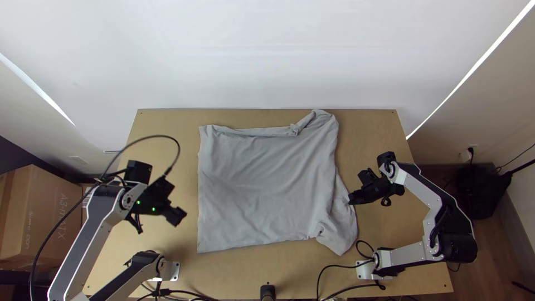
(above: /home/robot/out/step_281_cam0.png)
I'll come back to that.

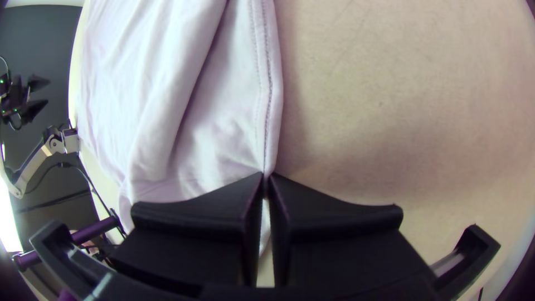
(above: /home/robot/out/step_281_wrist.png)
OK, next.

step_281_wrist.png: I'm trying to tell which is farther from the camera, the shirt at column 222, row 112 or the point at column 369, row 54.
the shirt at column 222, row 112
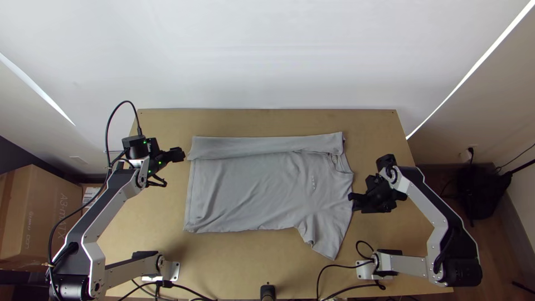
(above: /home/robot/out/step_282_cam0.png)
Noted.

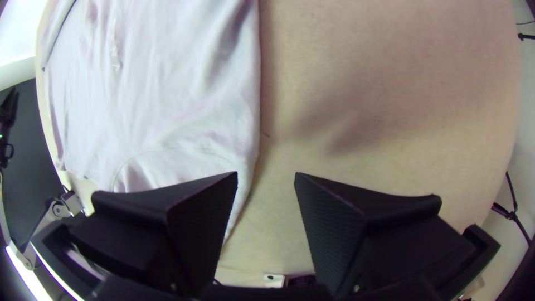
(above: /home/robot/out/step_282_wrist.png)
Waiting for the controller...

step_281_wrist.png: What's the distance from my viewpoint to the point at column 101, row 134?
23.0 centimeters
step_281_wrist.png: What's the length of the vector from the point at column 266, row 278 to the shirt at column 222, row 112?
14.5 centimeters
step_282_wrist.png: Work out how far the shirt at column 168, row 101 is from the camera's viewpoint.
13.8 centimeters
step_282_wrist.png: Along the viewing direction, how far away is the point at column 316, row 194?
7.6 centimeters
